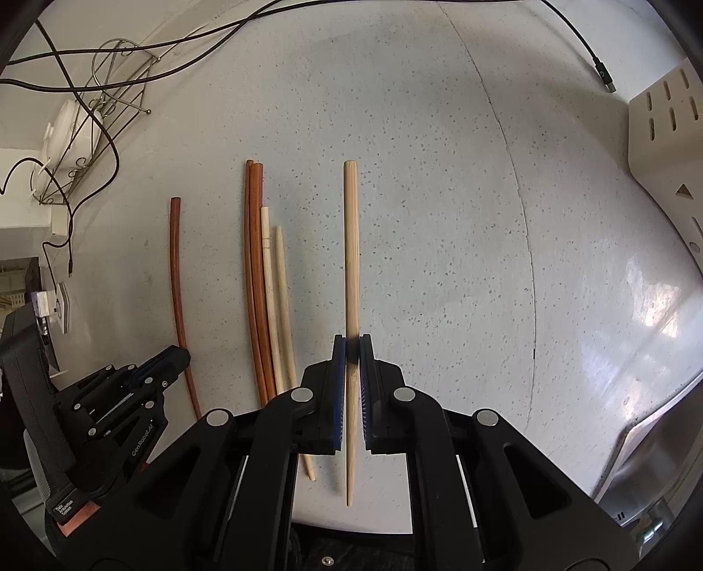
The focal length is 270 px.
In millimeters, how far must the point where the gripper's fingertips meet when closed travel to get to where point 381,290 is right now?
39

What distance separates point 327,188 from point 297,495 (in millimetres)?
257

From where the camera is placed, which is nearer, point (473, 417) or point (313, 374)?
point (473, 417)

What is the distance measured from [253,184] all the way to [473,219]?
13.2 cm

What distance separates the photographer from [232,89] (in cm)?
16.1

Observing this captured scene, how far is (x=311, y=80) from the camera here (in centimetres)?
14.5

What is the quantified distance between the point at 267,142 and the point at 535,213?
0.17m

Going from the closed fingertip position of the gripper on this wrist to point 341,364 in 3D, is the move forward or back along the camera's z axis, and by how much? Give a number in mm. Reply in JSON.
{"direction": "back", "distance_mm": 29}

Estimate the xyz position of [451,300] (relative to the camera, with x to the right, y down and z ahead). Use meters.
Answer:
(0.056, 0.012, 0.140)

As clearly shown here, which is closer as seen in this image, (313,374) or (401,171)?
(313,374)

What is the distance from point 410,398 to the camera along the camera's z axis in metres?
0.07

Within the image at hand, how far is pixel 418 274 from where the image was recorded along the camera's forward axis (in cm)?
14.3

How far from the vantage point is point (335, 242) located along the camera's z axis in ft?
0.50

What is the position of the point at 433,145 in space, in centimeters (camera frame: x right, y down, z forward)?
(4.8, -7.4, 13.3)

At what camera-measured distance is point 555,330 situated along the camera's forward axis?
0.410 feet

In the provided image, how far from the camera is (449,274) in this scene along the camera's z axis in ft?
0.46

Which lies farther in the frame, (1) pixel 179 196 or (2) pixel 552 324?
(1) pixel 179 196

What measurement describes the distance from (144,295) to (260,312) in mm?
145

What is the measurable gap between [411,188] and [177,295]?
19.1 cm

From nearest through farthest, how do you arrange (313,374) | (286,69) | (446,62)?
(313,374) < (446,62) < (286,69)

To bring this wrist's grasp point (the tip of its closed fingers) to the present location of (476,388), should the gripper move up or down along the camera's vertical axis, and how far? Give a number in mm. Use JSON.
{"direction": "down", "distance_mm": 30}

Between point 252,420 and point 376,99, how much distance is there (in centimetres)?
17.1

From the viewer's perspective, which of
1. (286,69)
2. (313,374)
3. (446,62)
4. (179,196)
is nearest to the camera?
(313,374)

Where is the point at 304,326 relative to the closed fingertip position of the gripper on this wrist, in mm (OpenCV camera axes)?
(-28, -7, 33)

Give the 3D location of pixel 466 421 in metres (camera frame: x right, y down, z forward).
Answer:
(0.036, 0.044, 0.068)

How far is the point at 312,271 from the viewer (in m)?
0.16

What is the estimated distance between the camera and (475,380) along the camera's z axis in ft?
0.46
